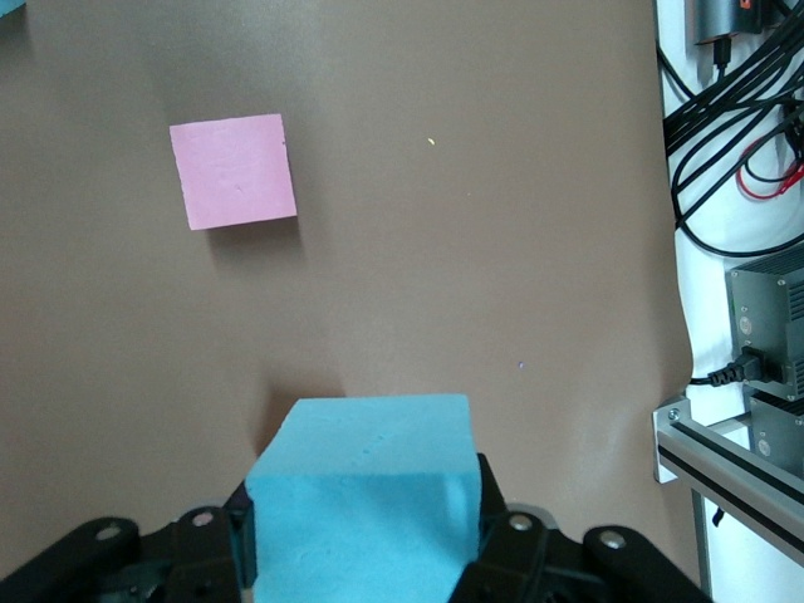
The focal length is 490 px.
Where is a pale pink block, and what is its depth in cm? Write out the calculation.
Position in the image: (233, 166)
Edges: (180, 178), (287, 163)
Size in the image = sqrt((287 - 180)^2 + (178 - 163)^2) = 108 px
Actual size: about 6.1 cm
Depth = focal length * actual size / size in the image = 490 * 6.1 / 108 = 27.7 cm
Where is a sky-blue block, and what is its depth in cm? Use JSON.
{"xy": [364, 486], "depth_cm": 11.7}
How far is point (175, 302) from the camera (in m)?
0.35
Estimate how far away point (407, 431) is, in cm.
14.0
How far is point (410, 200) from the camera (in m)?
0.37
